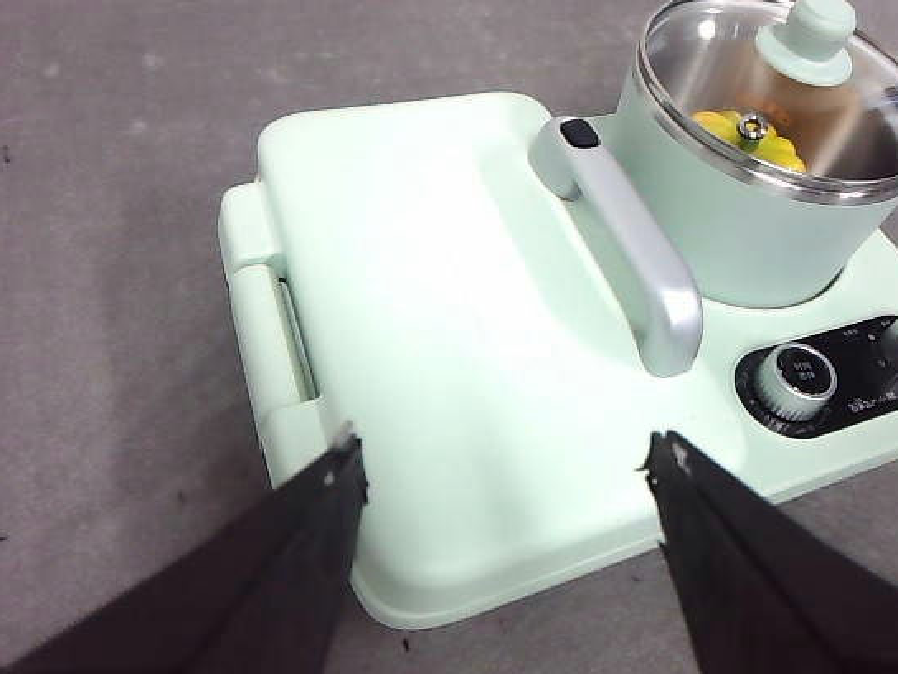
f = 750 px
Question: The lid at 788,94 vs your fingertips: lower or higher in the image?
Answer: higher

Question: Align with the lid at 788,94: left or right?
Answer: right

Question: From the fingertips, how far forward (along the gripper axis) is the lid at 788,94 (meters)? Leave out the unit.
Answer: 0.288

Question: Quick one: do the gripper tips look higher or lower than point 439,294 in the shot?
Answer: lower

